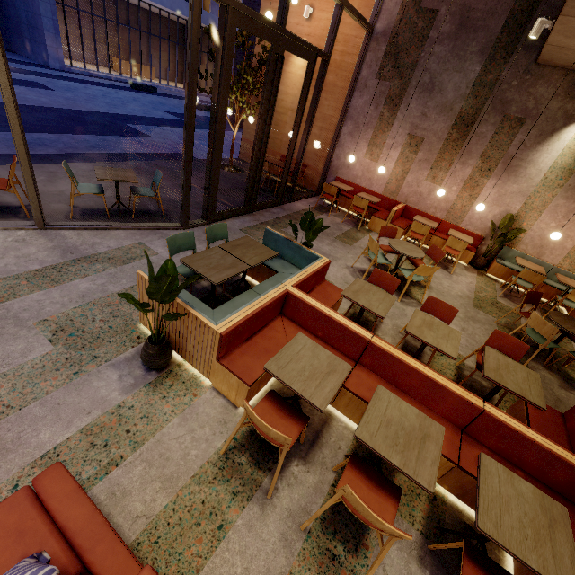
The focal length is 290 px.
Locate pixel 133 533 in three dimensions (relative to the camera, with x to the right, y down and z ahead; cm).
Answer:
(-110, 176, 205)

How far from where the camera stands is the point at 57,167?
6672 millimetres

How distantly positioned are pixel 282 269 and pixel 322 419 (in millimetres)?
2341

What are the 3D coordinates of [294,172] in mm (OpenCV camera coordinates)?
(196, -3366, 8383)

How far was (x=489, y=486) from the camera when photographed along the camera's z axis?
218 centimetres

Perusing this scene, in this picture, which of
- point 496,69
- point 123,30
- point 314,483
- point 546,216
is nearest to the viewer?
point 314,483

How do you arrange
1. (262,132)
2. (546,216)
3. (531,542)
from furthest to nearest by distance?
(546,216)
(262,132)
(531,542)

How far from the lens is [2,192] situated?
5.23 meters

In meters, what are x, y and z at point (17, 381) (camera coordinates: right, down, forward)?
(-2.52, 0.88, 2.68)

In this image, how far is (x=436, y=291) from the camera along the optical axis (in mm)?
6387

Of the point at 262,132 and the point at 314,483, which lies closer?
the point at 314,483

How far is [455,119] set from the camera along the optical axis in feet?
24.9

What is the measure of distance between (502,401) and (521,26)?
8.05 metres

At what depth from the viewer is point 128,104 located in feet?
56.5

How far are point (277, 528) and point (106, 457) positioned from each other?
4.94ft

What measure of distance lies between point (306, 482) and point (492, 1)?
398 inches

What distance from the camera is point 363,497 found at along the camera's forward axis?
220 centimetres

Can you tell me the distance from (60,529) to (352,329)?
2749 millimetres

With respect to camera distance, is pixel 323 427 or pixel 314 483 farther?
pixel 323 427

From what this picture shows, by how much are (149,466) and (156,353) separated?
1.01 m

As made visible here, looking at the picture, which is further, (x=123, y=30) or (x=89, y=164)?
(x=123, y=30)

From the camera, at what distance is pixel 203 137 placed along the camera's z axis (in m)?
15.2

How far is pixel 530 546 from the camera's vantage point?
1.91 meters
